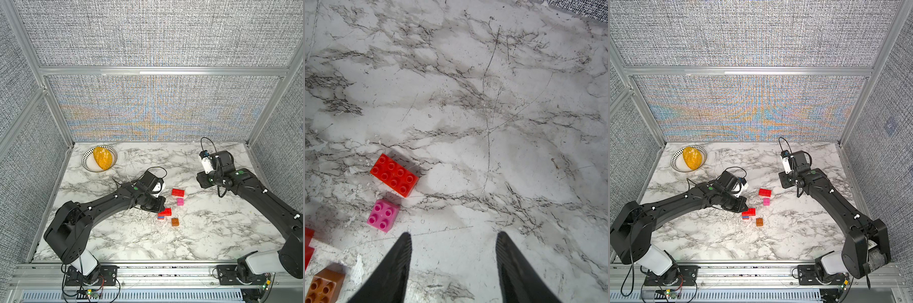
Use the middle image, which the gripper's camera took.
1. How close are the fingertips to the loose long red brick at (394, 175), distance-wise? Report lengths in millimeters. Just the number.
177
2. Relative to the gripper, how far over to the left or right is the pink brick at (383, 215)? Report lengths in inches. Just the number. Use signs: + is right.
-4
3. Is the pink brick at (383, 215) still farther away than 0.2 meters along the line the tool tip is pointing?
no
